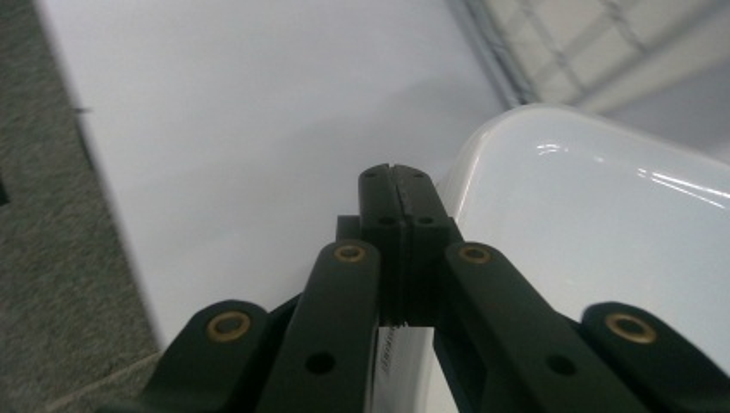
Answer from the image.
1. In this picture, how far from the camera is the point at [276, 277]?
144mm
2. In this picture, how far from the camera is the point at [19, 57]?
839mm
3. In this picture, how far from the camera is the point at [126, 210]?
144mm
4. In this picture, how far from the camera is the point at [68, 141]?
818mm
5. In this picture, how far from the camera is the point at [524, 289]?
66mm
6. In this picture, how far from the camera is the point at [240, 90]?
158mm
